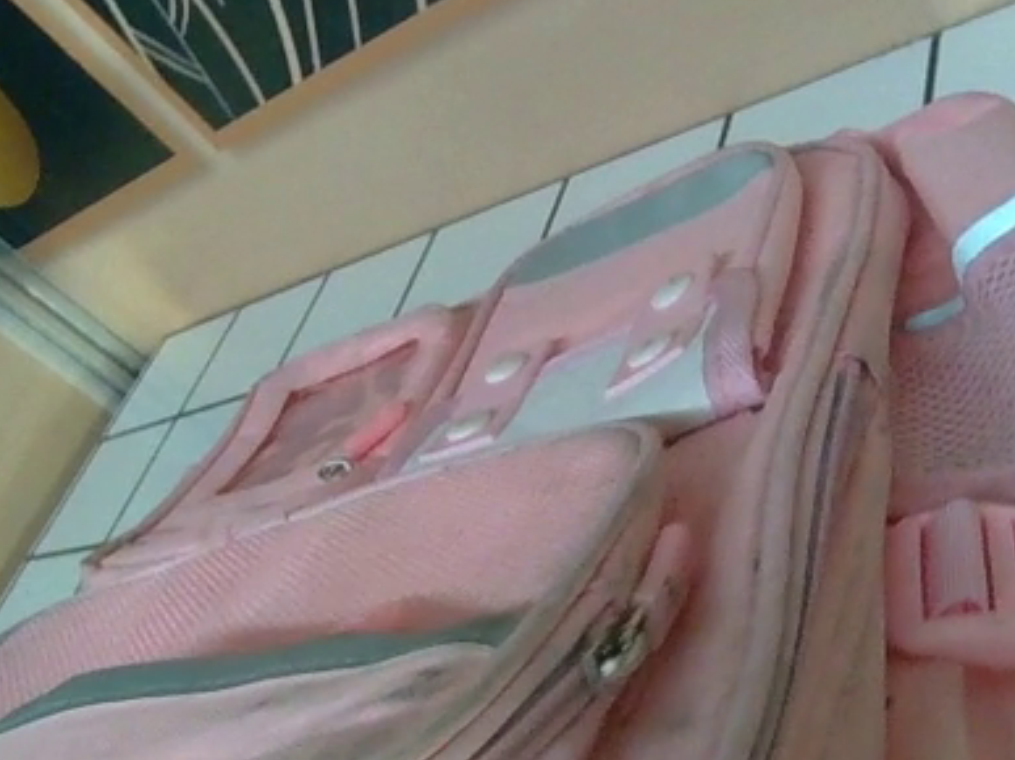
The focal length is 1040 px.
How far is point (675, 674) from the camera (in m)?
0.182
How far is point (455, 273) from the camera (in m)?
0.565
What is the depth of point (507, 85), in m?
0.516
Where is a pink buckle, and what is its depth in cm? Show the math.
Position in the image: (997, 585)
Endpoints: (1001, 507), (1001, 666)
Size in pixels = 666 − 507 = 159 px
True size ≈ 3.1 cm
Depth = focal length × true size ÷ size in pixels = 1040 × 3.1 ÷ 159 = 20.3 cm
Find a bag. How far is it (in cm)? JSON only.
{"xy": [554, 638], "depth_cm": 16.8}
